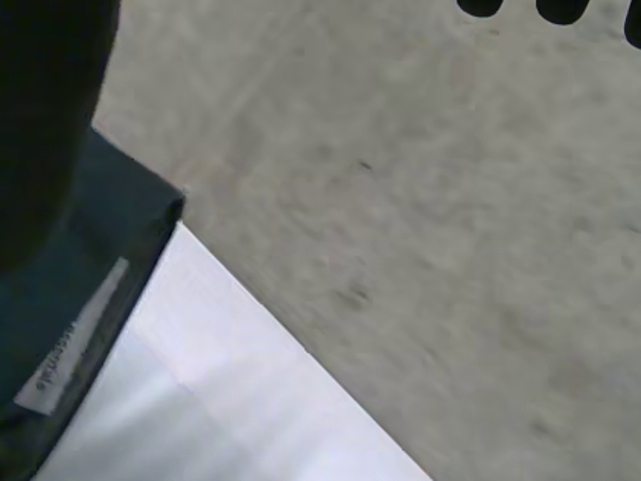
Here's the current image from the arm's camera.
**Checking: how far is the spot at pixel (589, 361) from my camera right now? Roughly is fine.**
0.50m

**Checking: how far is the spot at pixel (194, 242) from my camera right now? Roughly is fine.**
0.59m

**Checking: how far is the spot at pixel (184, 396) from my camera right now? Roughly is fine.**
0.42m

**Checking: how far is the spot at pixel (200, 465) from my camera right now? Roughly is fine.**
0.38m

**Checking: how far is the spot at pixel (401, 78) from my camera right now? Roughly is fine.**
0.53m

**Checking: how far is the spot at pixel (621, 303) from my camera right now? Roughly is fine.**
0.48m

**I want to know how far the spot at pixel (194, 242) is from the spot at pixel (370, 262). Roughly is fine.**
0.17m

